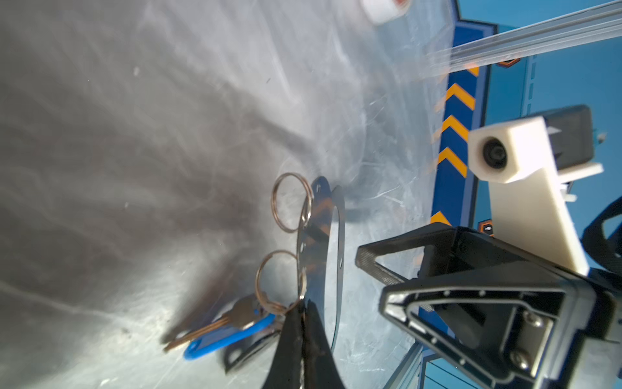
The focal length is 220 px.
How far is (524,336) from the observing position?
11.0cm

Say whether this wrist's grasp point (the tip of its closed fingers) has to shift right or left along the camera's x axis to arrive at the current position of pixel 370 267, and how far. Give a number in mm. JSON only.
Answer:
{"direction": "right", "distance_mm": 54}

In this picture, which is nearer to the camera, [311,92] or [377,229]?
[311,92]

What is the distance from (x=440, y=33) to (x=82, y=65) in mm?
562

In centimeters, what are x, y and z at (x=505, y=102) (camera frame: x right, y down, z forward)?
(49.2, -20.0, 53.0)

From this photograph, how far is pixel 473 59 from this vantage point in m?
0.566

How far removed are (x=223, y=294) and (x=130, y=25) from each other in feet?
0.423

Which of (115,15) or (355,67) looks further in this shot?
(355,67)

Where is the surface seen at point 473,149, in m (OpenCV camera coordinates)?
(0.121, -0.027, 0.155)

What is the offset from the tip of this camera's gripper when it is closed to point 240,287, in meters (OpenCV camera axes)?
(-0.039, 0.006, 0.044)

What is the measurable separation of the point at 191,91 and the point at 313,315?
110 mm

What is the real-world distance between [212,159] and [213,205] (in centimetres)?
2.3

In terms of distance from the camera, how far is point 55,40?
0.074 m

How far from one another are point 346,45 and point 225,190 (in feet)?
0.547

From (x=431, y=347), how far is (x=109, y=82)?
0.189 meters

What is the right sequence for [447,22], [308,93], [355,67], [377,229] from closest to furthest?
[308,93] → [355,67] → [377,229] → [447,22]

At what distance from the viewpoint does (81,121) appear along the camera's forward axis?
8.0cm

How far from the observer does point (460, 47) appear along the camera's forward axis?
573 mm

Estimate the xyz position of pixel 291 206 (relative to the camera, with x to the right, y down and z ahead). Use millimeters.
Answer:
(-9, 11, 166)

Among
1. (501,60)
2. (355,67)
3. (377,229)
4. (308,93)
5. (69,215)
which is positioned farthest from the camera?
(501,60)

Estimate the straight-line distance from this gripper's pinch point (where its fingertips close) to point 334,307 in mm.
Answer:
151

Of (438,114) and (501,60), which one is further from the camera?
(501,60)

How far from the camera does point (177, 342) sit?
112mm

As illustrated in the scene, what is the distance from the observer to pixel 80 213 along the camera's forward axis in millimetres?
82

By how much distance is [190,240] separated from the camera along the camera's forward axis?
11.3 centimetres

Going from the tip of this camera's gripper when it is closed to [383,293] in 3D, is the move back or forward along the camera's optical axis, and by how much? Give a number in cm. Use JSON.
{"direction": "forward", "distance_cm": 2.5}

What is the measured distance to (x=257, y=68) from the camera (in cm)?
13.3
